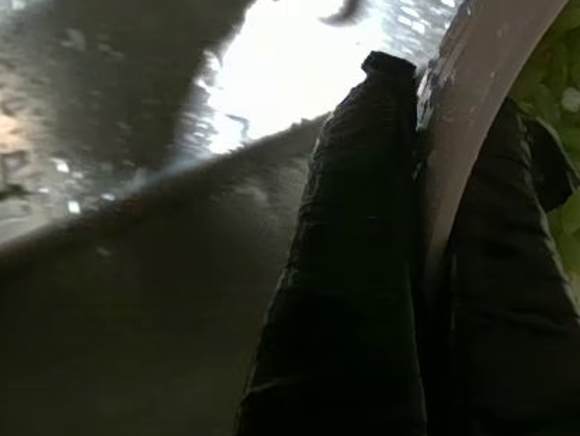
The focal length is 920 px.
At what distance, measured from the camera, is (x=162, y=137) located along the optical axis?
16.59 inches

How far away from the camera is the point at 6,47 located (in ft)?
1.324

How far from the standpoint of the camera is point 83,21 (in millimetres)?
400

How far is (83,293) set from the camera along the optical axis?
0.412m

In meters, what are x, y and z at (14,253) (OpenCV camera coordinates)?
(-0.130, 0.017, 0.442)

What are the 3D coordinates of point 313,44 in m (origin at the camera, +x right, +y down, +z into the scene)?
(0.011, -0.077, 0.405)

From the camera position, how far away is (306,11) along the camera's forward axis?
1.311 feet

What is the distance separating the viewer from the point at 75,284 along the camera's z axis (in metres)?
0.418

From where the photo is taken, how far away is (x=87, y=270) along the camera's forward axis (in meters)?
0.423

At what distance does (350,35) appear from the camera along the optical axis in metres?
0.404

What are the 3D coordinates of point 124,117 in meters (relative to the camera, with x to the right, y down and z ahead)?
(-0.074, -0.046, 0.418)

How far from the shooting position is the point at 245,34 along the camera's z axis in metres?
0.403
